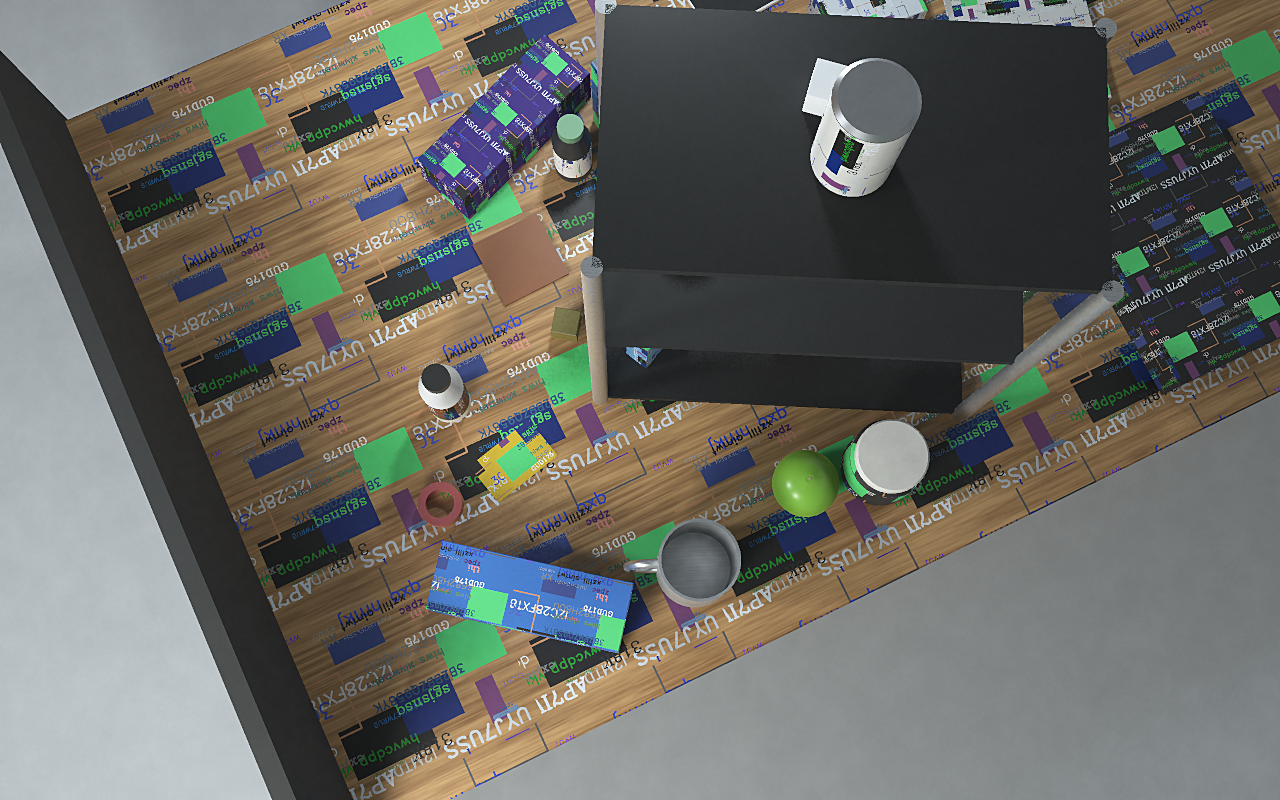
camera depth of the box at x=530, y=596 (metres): 1.5
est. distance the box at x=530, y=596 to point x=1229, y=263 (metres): 0.9
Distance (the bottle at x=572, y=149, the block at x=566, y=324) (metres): 0.2
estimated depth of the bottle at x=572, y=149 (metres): 1.6
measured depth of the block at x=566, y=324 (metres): 1.6
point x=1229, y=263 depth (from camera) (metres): 1.6
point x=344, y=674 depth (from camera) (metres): 1.5
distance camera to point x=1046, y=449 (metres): 1.6
